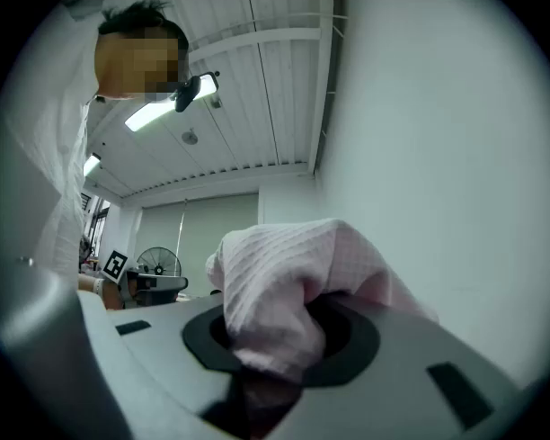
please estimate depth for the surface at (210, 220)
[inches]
95.8 inches
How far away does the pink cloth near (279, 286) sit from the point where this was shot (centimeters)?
6.2 centimeters
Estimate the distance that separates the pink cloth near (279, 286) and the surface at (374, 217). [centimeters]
89.4 centimeters
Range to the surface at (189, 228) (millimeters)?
2460 millimeters
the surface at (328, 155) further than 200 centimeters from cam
No
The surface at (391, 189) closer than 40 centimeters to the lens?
No
